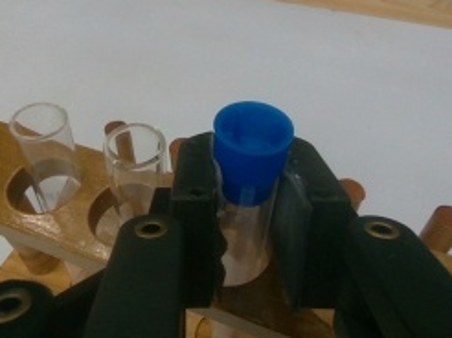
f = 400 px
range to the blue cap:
7 cm
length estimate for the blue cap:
2 cm
